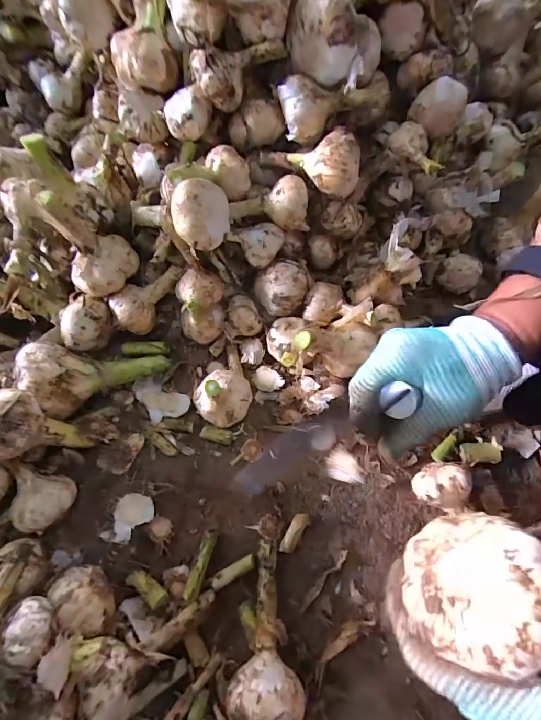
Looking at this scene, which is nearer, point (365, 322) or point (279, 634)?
point (279, 634)

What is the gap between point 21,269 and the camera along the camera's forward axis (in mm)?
374

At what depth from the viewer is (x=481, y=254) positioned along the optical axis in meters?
0.500

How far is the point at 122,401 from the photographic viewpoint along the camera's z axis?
0.403 meters

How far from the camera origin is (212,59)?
0.322 meters

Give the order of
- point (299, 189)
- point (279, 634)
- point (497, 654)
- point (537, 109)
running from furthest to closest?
point (537, 109) > point (299, 189) > point (279, 634) > point (497, 654)

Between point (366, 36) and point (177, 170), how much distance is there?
0.210 meters

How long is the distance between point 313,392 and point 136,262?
228 millimetres

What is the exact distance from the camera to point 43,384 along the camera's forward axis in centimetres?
34.1

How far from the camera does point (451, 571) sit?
0.178m

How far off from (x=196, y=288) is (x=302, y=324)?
115 mm

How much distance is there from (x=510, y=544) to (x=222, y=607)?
267 mm

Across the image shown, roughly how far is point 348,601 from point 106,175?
485 millimetres

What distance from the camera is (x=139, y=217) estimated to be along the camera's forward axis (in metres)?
0.372

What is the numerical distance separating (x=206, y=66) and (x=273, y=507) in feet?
1.342

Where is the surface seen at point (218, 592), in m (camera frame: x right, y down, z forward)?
(-0.047, 0.211, 0.339)

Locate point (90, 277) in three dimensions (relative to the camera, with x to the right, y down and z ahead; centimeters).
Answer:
(-17.3, -8.0, 35.9)

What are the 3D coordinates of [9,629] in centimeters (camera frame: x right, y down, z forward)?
(-18.1, 18.7, 25.9)

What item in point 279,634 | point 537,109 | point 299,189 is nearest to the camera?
point 279,634

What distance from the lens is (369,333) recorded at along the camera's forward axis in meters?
0.381

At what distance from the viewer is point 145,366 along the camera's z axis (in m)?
0.397

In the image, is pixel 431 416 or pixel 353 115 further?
pixel 353 115

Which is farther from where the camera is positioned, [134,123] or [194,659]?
[134,123]
